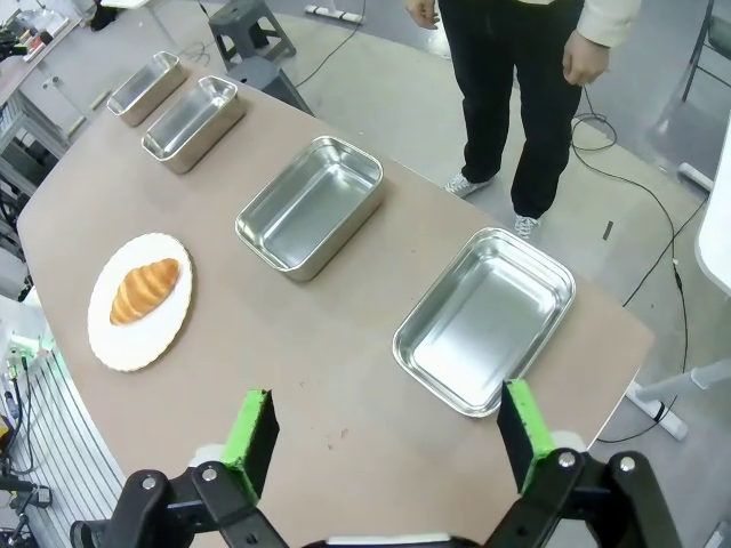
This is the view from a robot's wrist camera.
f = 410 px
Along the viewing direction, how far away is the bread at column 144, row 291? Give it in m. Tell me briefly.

I'd estimate 0.53 m.

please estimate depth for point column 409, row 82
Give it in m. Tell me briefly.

Close to 1.86 m.

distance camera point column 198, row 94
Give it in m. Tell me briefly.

It's 0.69 m away.

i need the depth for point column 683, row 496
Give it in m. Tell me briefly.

Around 0.91 m.

